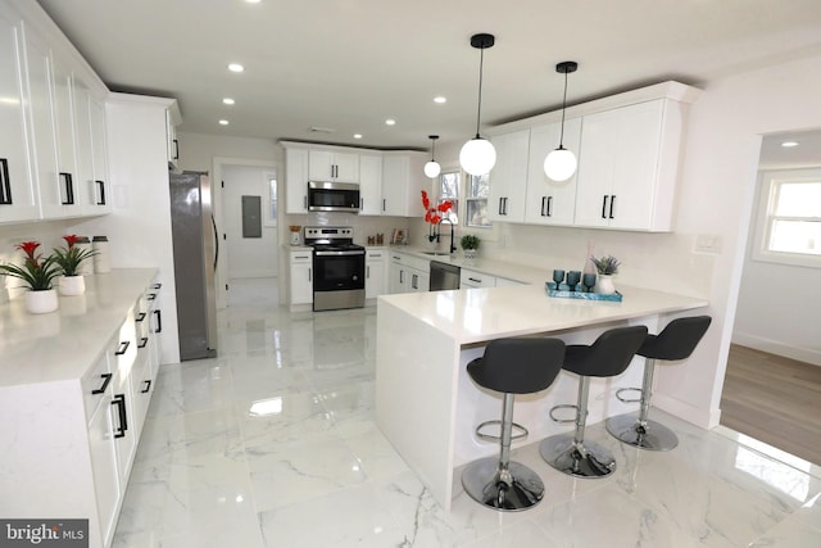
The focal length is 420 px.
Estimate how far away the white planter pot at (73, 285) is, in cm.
252.1
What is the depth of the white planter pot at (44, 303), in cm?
212.5
